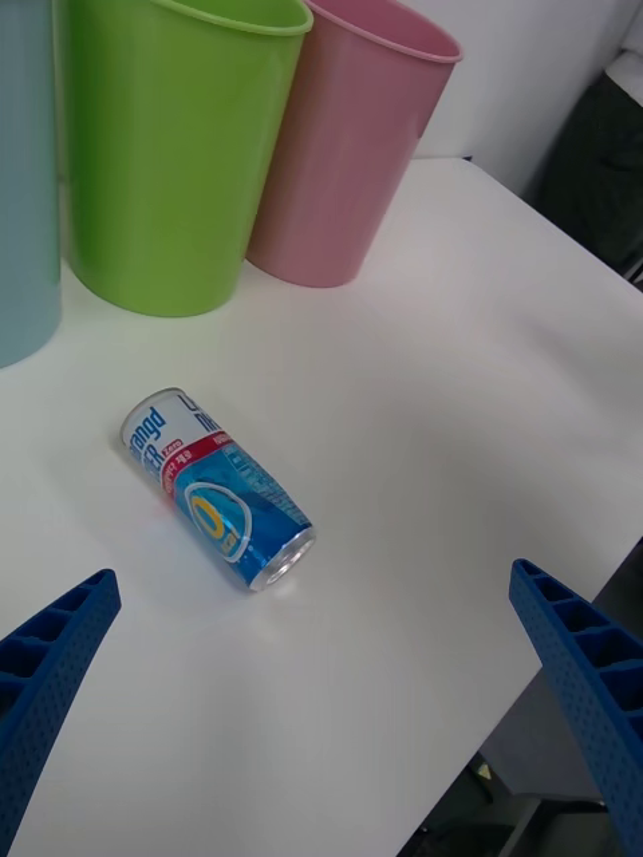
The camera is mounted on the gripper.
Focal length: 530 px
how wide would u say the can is Somewhere near 0.053 meters.
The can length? 0.136 meters, roughly.
